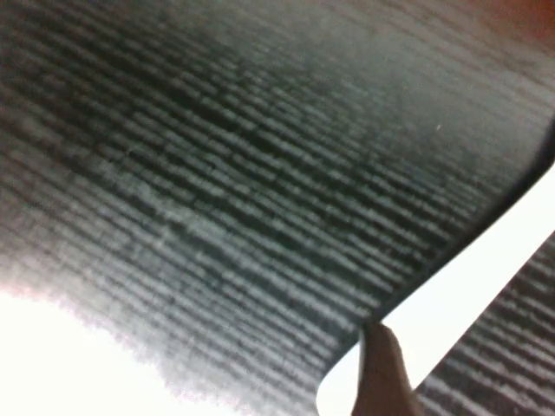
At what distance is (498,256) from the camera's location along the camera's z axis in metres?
0.16

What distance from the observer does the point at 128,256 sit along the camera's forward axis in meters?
0.17

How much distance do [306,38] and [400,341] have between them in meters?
0.10

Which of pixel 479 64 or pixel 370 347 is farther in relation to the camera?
pixel 479 64

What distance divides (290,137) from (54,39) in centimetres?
7.9

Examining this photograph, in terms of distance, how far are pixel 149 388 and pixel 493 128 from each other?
133 mm

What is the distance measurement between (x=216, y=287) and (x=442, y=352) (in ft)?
0.24

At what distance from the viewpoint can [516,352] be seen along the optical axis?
160 millimetres

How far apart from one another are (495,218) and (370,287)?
0.138 feet

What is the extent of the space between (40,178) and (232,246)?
6.5cm

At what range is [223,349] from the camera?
6.64 inches

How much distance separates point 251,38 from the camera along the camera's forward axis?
157 millimetres

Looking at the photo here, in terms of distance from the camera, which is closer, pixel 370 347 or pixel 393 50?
pixel 370 347

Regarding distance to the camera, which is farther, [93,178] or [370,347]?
[93,178]

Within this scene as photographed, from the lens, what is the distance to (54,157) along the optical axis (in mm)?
167

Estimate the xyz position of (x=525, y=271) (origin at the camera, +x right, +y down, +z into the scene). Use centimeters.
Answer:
(7.4, 1.6, 15.8)

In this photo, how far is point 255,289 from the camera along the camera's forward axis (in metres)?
0.17

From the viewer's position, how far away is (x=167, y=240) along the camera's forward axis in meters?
0.17

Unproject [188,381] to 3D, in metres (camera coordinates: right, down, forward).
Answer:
(-0.028, 0.052, 0.170)

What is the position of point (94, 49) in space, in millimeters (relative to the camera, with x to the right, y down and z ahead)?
(-55, -52, 162)

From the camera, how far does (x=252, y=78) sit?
6.24 inches
